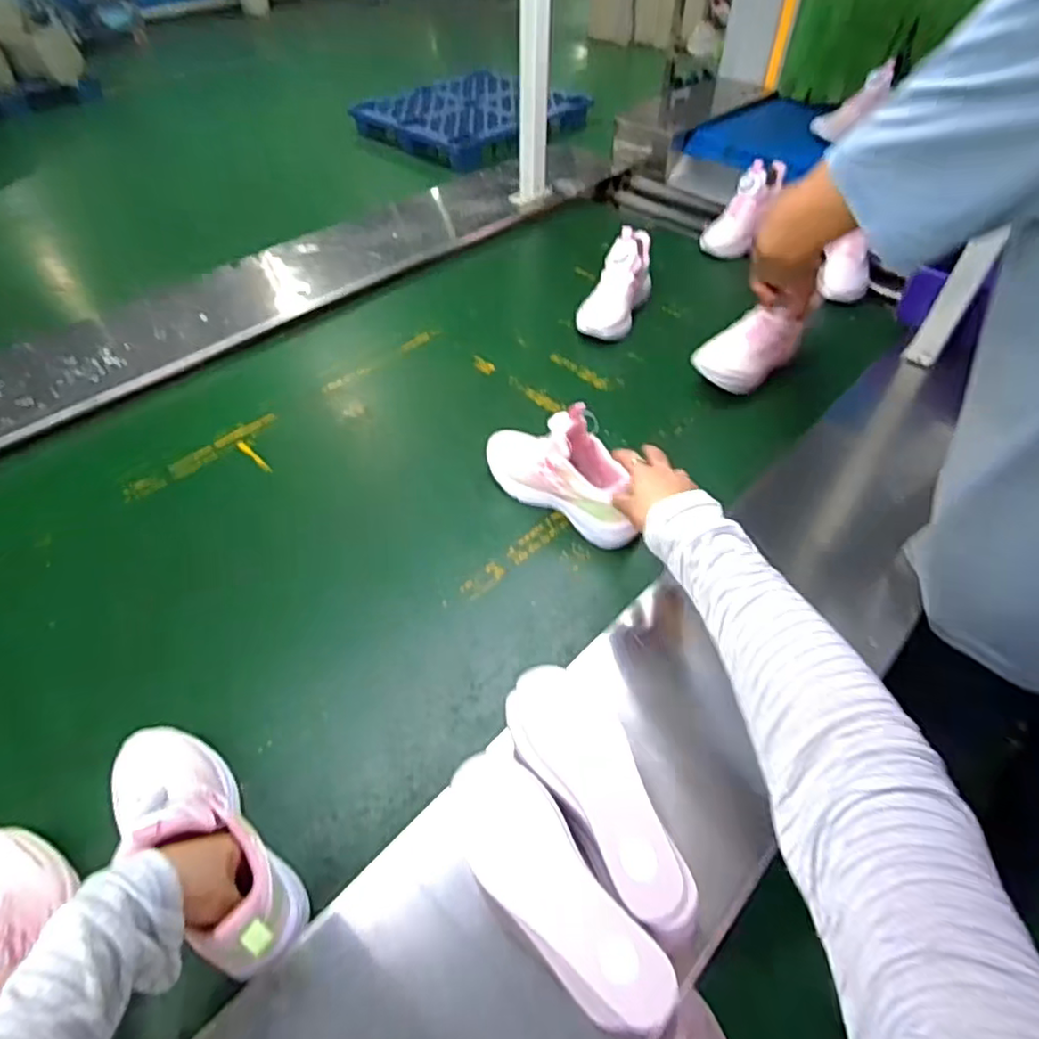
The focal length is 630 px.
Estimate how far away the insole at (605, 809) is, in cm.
52.6
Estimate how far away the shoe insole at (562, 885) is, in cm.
47.9
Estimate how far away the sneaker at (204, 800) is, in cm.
49.0
